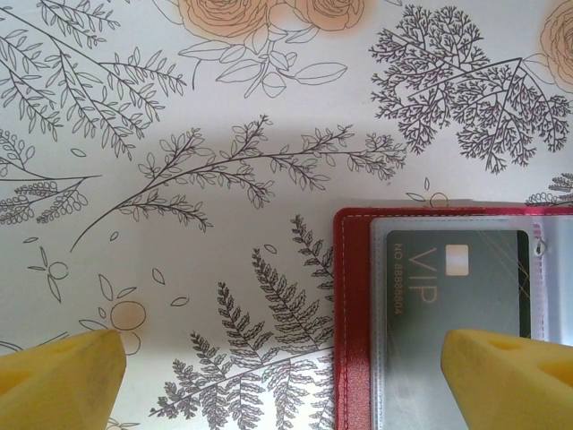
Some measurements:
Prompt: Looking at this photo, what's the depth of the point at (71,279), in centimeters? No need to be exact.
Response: approximately 13 centimeters

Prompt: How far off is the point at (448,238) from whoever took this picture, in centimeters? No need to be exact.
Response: approximately 13 centimeters

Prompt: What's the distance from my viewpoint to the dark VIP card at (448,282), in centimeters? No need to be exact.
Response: approximately 12 centimeters

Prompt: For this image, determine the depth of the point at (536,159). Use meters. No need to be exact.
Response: approximately 0.14 meters

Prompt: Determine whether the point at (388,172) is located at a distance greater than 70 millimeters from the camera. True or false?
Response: true

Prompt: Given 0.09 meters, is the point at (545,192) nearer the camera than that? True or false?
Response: false

